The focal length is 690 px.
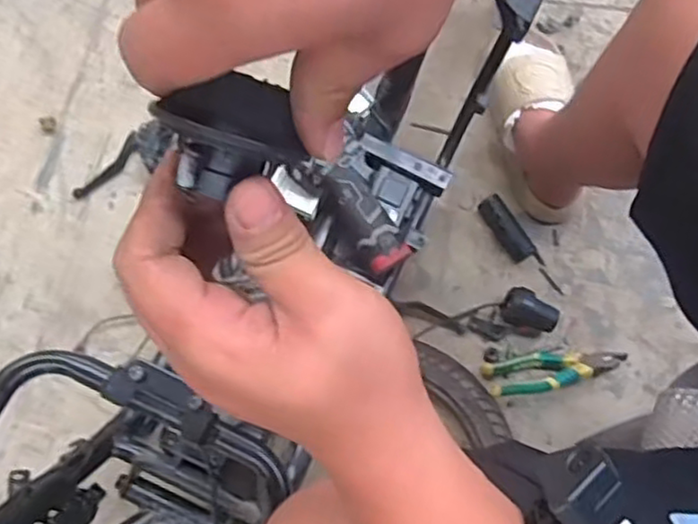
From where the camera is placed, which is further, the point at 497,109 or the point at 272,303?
the point at 497,109

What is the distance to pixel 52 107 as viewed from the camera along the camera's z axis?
1.007 metres

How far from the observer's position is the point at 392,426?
254 mm

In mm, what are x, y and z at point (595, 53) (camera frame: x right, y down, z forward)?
(371, -314, 1007)

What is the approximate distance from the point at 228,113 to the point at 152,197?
0.045m

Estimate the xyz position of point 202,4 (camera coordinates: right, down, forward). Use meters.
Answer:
(-0.038, -0.067, 0.180)

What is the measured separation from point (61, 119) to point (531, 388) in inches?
29.72

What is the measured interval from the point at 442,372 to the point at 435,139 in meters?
0.345

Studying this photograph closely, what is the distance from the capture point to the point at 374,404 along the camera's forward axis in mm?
248

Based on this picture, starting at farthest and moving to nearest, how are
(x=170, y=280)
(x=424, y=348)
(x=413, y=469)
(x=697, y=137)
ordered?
(x=424, y=348), (x=697, y=137), (x=413, y=469), (x=170, y=280)

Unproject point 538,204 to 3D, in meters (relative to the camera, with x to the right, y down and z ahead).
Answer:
(0.265, -0.081, 0.943)

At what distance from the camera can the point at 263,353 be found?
0.770 ft

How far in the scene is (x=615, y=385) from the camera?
891mm

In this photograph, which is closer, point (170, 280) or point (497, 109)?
point (170, 280)

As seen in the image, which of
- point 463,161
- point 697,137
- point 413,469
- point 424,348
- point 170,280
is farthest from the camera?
point 463,161

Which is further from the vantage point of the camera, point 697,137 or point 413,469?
point 697,137

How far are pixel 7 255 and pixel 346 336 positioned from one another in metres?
0.858

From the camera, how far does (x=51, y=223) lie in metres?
0.969

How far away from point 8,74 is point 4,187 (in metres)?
0.173

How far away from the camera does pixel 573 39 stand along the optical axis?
39.91 inches

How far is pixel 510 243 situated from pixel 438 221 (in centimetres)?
10.4

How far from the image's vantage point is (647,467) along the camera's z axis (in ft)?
1.342

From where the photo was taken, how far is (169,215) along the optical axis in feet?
0.797
